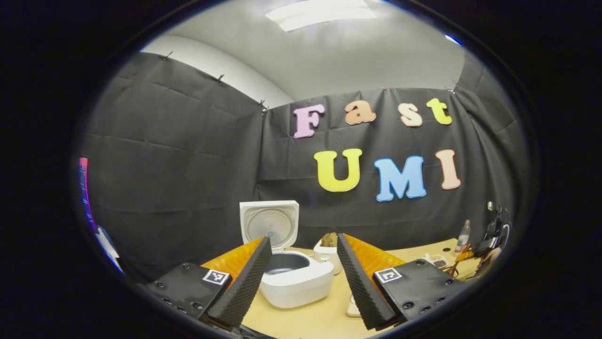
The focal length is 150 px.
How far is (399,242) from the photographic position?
80.2cm

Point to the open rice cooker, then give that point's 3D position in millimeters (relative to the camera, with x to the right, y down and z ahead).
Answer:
(294, 280), at (-22, 343, 313)

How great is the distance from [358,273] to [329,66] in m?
3.014

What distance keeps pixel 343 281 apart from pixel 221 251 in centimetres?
89.9

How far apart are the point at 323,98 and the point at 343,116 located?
13.05 inches

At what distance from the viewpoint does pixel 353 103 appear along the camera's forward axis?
3.725ft

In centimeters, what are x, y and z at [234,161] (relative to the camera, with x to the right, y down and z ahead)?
(-55.6, -9.5, 115.4)

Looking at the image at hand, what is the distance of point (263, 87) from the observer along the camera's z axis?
243.5 centimetres

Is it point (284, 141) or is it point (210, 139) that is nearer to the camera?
point (210, 139)

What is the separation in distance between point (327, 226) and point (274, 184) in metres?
0.596

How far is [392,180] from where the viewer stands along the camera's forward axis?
914mm

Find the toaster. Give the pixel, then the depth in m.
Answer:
(327, 249), 0.618 m

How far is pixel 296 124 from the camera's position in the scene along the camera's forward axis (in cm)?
134.2

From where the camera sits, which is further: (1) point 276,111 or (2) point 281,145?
(1) point 276,111

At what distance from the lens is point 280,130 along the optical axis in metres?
1.403

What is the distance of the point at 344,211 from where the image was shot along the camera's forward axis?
1012 mm

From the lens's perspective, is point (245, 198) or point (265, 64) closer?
point (245, 198)

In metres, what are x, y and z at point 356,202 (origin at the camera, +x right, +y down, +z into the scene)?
(0.385, 0.243, 0.991)

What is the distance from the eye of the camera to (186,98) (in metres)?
0.720
